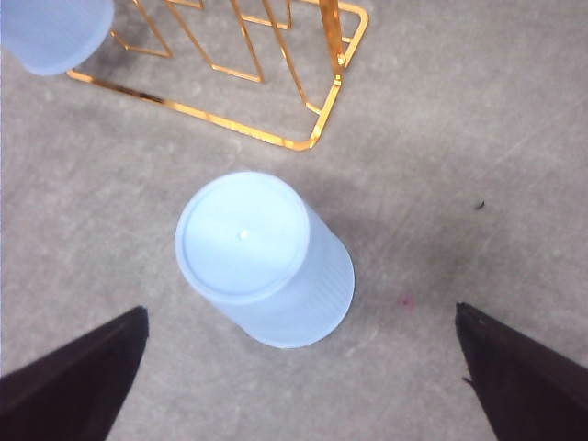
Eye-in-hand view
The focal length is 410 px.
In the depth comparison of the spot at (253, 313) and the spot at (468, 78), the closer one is the spot at (253, 313).
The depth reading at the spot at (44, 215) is 0.31 m.
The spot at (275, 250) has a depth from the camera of 0.16 m.
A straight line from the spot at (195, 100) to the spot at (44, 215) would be 0.14 m long.
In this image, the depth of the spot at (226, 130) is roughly 0.31 m.
